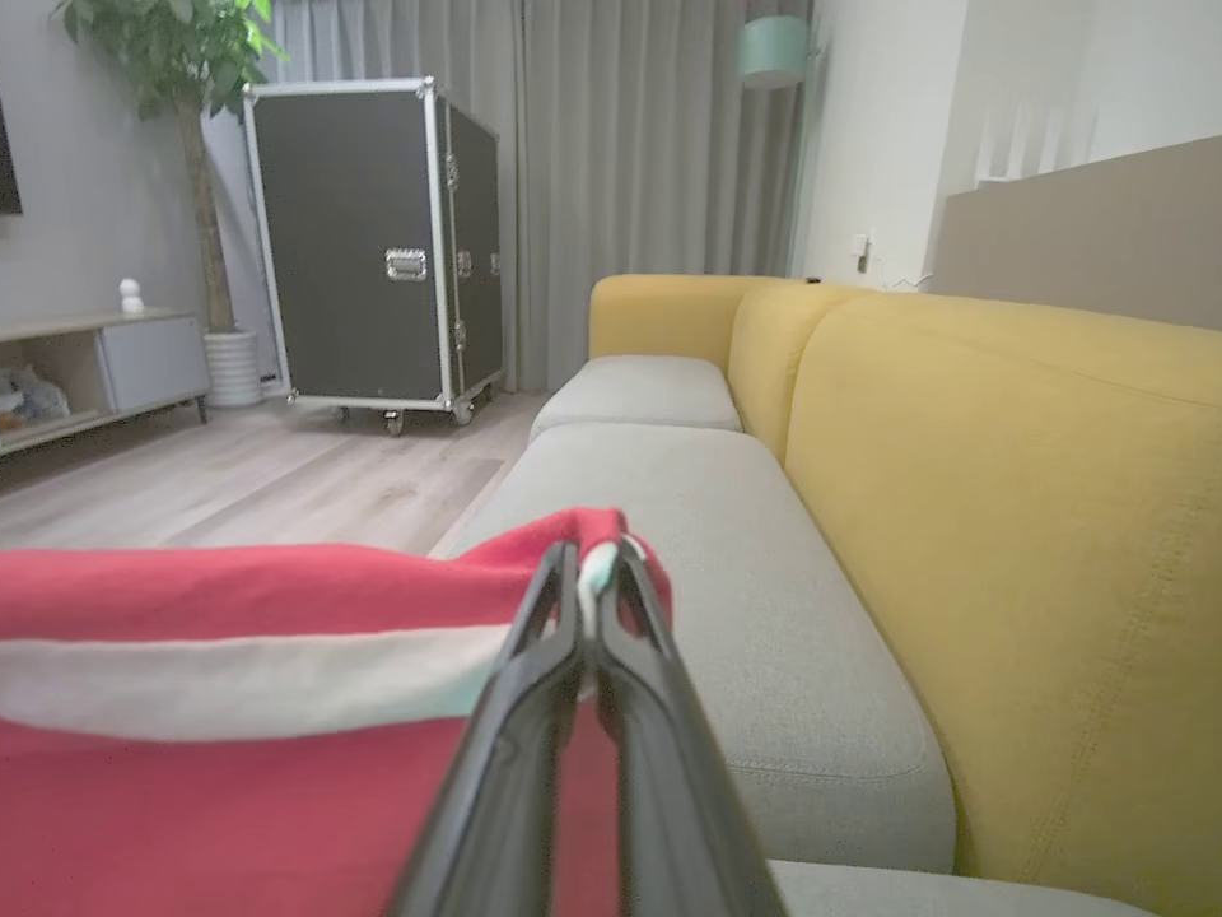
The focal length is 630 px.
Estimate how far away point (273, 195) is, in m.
2.301
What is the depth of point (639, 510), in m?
0.936
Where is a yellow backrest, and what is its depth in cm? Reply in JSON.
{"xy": [1094, 482], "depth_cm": 44.5}
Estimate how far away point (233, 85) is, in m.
2.502
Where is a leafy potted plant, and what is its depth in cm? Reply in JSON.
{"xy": [189, 46], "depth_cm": 247.6}
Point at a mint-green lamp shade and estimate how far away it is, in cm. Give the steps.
Location: (777, 33)
Edge pixels: (740, 52), (807, 52)
Size in the image = 807 - 740 = 67 px
Actual size: about 26.4 cm
Depth = focal length * actual size / size in the image = 630 * 26.4 / 67 = 248.2 cm
